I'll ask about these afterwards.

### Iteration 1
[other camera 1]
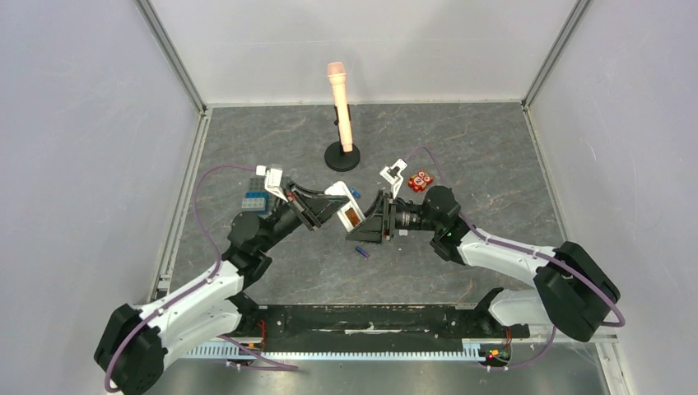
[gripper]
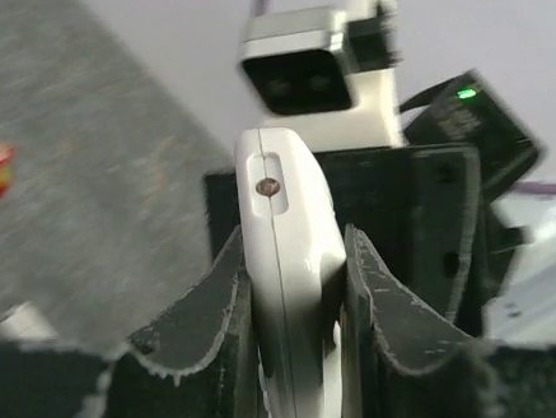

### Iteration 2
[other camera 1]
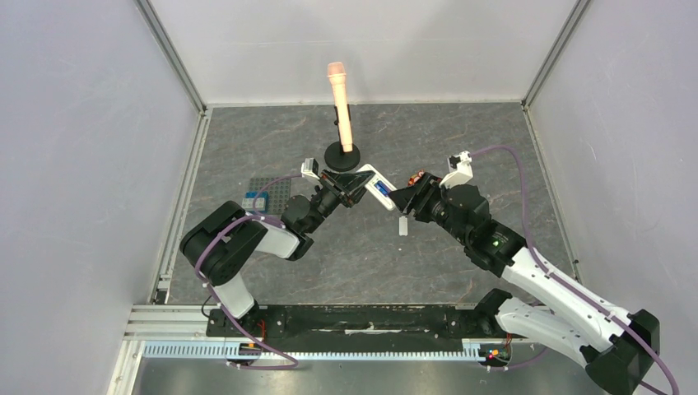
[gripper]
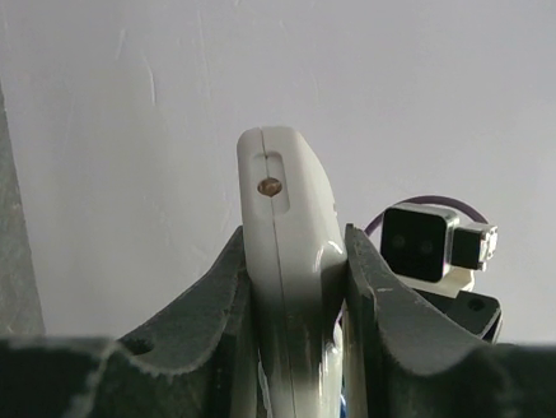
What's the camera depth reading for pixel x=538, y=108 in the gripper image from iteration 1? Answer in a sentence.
Measured from the camera, pixel x=538, y=108 in the gripper image from iteration 1 is 0.699 m away.
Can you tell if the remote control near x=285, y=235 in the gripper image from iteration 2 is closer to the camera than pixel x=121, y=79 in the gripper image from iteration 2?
yes
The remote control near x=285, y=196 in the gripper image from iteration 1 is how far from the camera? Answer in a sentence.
From the lens, the remote control near x=285, y=196 in the gripper image from iteration 1 is about 0.113 m away.
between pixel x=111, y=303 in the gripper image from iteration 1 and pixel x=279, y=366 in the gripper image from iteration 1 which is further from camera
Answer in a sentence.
For pixel x=111, y=303 in the gripper image from iteration 1 versus pixel x=279, y=366 in the gripper image from iteration 1, the deeper object is pixel x=111, y=303 in the gripper image from iteration 1.
